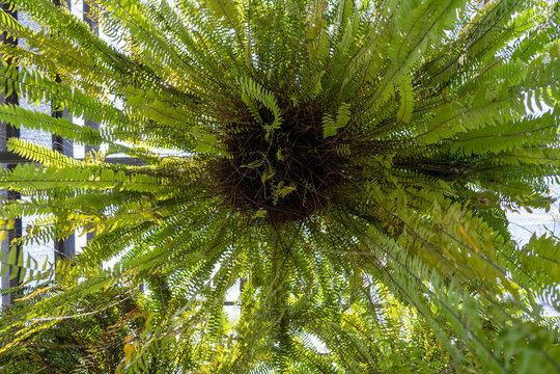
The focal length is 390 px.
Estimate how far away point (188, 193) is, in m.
0.832
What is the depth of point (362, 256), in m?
0.748
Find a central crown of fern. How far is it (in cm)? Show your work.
Location: (280, 157)
Edge pixels: (218, 185), (348, 118)
Apparent size = √((348 - 218)² + (185 - 118)²) = 146 px
Actual size ≈ 29.0 cm
Depth = focal length × actual size / apparent size = 390 × 29.0 / 146 = 77.5 cm
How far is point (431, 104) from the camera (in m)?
0.737
